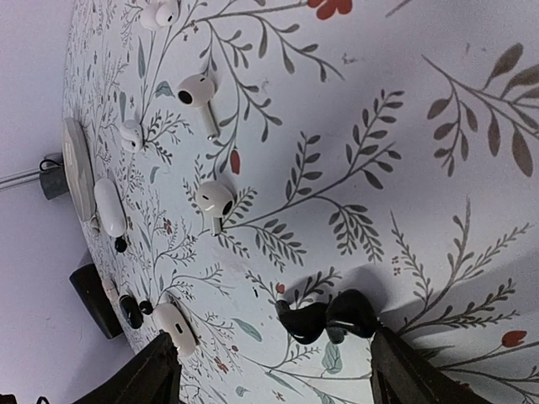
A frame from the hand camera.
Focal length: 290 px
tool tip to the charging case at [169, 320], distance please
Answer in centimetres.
16.2
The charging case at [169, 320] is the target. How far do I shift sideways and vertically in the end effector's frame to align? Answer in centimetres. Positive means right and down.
-8.7, 9.9
